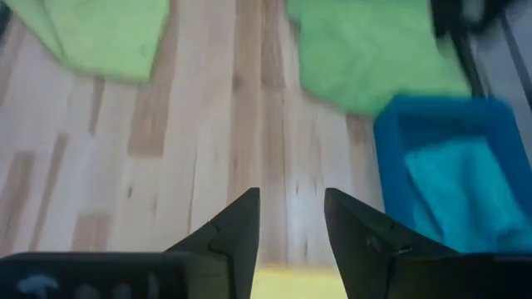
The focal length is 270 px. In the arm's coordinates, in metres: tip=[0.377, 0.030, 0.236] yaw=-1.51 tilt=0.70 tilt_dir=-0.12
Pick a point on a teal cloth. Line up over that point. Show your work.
Teal cloth: at (468, 215)
Going straight down, the gripper lands at: (247, 228)
Gap right in the picture ≈ 0.300 m
Gap up in the picture ≈ 0.017 m
Picture right, in the arm's axes = (cos(yaw), sin(yaw)) = (cos(-1.51), sin(-1.51)) = (0.061, -0.998)
Picture up, in the arm's axes = (-sin(yaw), cos(yaw)) = (0.998, 0.061)
Move = gap right × picture right + gap up × picture up = 0.300 × (0.061, -0.998) + 0.017 × (0.998, 0.061) = (0.035, -0.298) m
Target = tip + move = (0.377, 0.030) + (0.035, -0.298) = (0.412, -0.268) m
Length of the move = √(0.035² + (-0.298)²) = 0.300 m
Lined up to begin with (within 0.02 m)? 0.300 ≥ 0.02, so no
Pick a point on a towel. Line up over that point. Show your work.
Towel: at (371, 57)
Going straight down, the gripper lands at: (247, 228)
Gap right in the picture ≈ 0.206 m
Gap up in the picture ≈ 0.282 m
Picture right, in the arm's axes = (cos(yaw), sin(yaw)) = (cos(-1.51), sin(-1.51)) = (0.061, -0.998)
Picture up, in the arm's axes = (-sin(yaw), cos(yaw)) = (0.998, 0.061)
Move = gap right × picture right + gap up × picture up = 0.206 × (0.061, -0.998) + 0.282 × (0.998, 0.061) = (0.294, -0.188) m
Target = tip + move = (0.377, 0.030) + (0.294, -0.188) = (0.671, -0.158) m
Length of the move = √(0.294² + (-0.188)²) = 0.349 m
Lined up to begin with (within 0.02 m)? 0.349 ≥ 0.02, so no
